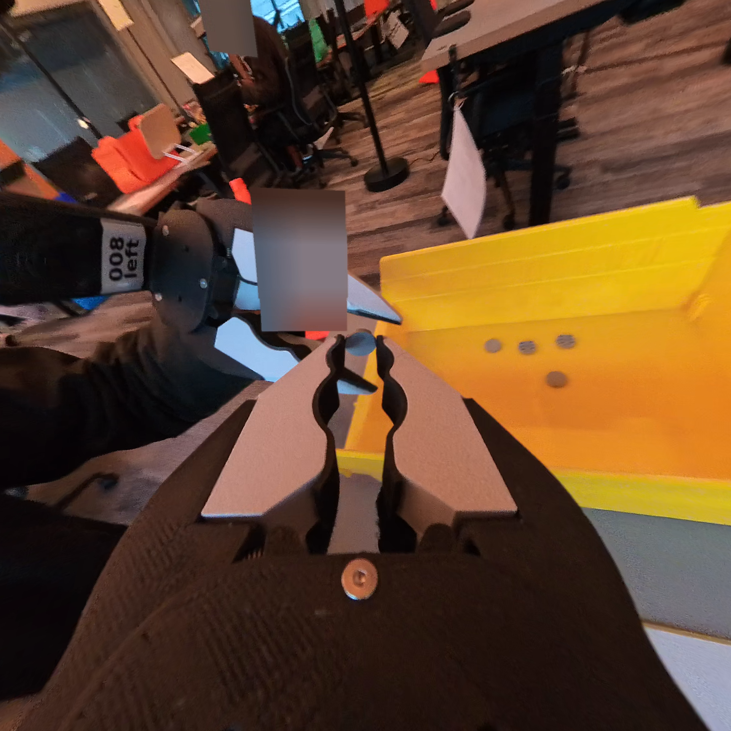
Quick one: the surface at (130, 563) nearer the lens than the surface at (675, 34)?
Yes
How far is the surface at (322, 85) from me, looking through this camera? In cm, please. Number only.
273.1
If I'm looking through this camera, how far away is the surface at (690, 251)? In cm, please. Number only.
24.2
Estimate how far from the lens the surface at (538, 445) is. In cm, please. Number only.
25.0
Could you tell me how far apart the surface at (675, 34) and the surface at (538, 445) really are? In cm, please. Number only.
388.3
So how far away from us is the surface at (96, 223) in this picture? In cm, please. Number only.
14.9
